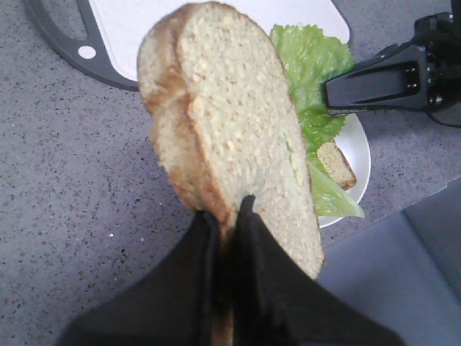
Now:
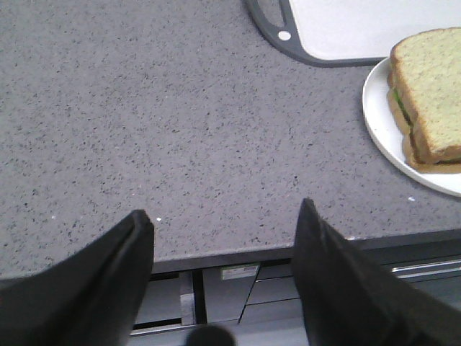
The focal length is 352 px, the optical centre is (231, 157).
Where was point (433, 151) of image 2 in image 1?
hidden
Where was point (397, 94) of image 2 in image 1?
hidden
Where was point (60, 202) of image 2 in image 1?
out of view
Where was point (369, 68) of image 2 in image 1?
hidden
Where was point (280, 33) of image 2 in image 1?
[81, 49]
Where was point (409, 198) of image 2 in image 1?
hidden
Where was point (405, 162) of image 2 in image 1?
hidden
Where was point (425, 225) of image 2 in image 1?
hidden
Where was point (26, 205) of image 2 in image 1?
out of view
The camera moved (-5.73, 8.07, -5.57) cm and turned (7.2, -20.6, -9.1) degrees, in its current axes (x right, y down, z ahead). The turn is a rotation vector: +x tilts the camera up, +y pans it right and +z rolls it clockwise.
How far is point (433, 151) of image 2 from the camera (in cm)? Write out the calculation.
In image 1: hidden, so can't triangulate
Depth ~ 30.1 cm
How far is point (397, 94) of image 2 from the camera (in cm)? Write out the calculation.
In image 1: hidden, so can't triangulate
Depth ~ 35.8 cm
